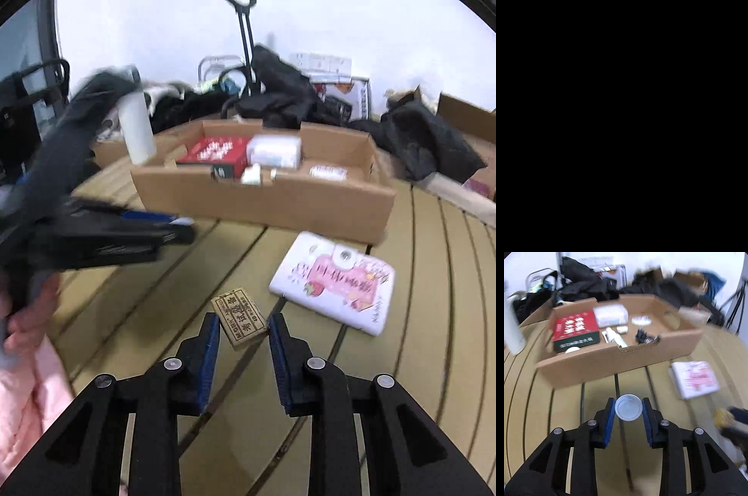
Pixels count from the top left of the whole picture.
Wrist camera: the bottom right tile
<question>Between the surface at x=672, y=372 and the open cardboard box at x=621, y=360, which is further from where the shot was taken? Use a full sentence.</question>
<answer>Comparing the surface at x=672, y=372 and the open cardboard box at x=621, y=360, the more distant object is the surface at x=672, y=372.</answer>
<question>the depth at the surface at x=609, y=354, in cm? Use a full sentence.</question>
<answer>The surface at x=609, y=354 lies at roughly 15.2 cm from the camera.</answer>
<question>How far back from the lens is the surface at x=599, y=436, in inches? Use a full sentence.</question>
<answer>The depth of the surface at x=599, y=436 is 2.6 in.</answer>
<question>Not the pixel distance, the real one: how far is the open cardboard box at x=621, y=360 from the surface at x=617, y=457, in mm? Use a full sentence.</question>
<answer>A string stretched from the open cardboard box at x=621, y=360 to the surface at x=617, y=457 would measure 141 mm.</answer>
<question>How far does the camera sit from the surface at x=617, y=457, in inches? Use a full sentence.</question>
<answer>From the viewpoint of this photo, the surface at x=617, y=457 is 5.0 in away.</answer>
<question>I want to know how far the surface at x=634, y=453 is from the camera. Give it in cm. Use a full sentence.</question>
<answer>Along the camera's viewing axis, the surface at x=634, y=453 is 13.1 cm out.</answer>
